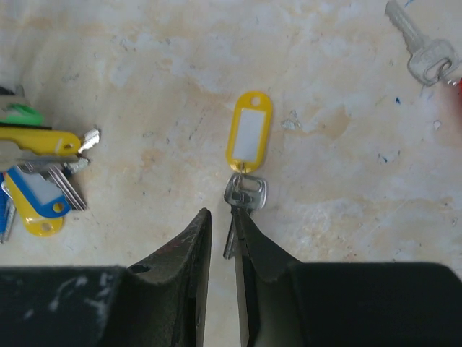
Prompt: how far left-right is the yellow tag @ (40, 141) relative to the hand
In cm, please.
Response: 9.8 centimeters left.

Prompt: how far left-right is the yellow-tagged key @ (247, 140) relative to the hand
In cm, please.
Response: 1.4 centimeters right.

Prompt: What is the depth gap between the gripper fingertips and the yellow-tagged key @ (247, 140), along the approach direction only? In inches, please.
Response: 1.7 inches.

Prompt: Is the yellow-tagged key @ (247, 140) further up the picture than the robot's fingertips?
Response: Yes.

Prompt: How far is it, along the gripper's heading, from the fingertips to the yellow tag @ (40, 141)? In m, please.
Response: 0.031 meters.

